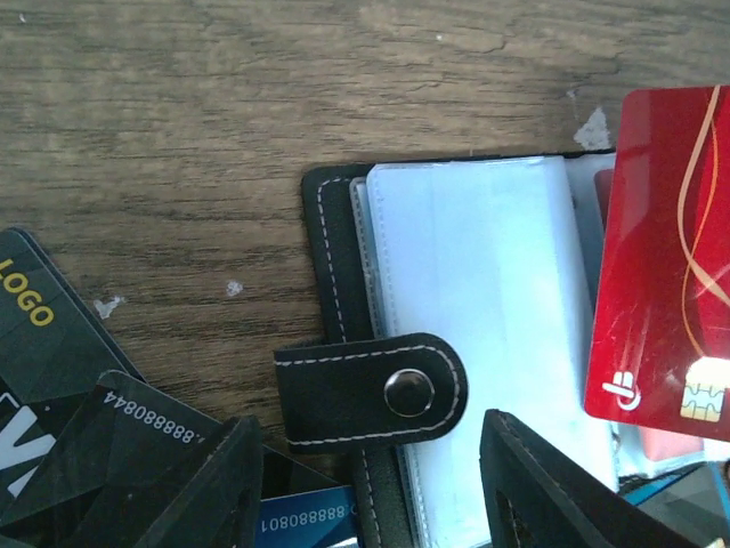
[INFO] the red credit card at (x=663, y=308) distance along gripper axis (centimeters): 2.5
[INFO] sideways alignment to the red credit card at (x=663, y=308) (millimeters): right: 72
